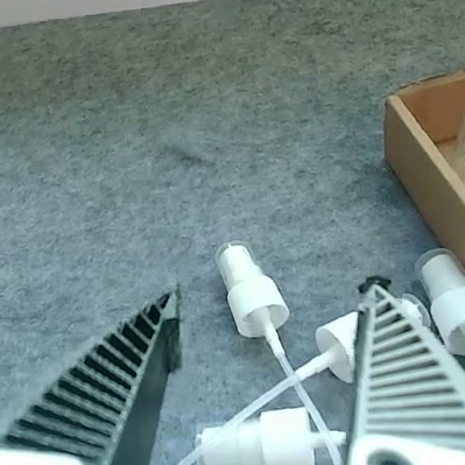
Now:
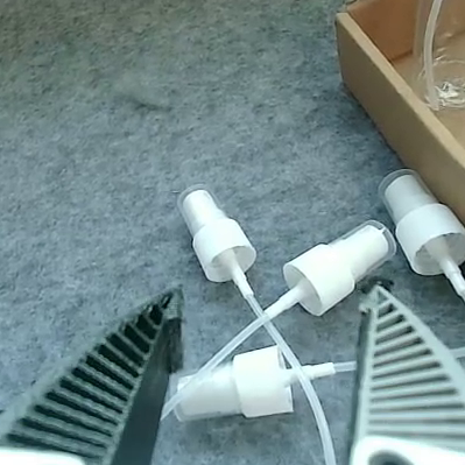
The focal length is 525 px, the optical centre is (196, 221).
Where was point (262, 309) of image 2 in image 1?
[293, 369]
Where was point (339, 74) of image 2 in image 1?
[382, 151]
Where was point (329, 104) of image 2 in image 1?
[369, 178]
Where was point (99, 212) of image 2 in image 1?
[135, 255]
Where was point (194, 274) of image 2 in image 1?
[224, 326]
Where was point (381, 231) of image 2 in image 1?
[416, 306]
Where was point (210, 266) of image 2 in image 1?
[243, 321]
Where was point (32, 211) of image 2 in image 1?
[69, 246]
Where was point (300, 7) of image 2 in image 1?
[346, 84]
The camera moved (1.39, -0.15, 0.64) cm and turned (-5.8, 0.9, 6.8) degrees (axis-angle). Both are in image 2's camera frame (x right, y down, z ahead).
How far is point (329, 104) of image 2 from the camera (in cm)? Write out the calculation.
In image 1: (369, 178)
Lens distortion: small
With the camera's turn undone = (369, 178) rotated by (5.8, -0.9, -6.8) degrees = (353, 104)
Disparity in x = 353 - 329 = 24 px
Pixels from centre = 353 - 196 = 157 px
Depth = (focal length · move right - pixels from centre · move ahead) / disparity = (525 · 1.39 - 157 · 0.64) / 24 = (729.75 - 100.48) / 24 = 629.27 / 24 = 26.2 cm
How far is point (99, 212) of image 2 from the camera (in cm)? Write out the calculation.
In image 1: (135, 255)
Lens distortion: small
With the camera's turn undone = (135, 255) rotated by (5.8, -0.9, -6.8) degrees = (128, 209)
Disparity in x = 128 - 99 = 29 px
Pixels from centre = 128 - 196 = -68 px
Depth = (focal length · move right - pixels from centre · move ahead) / disparity = (525 · 1.39 - (-68) · 0.64) / 29 = (729.75 - (-43.52)) / 29 = 773.27 / 29 = 26.7 cm
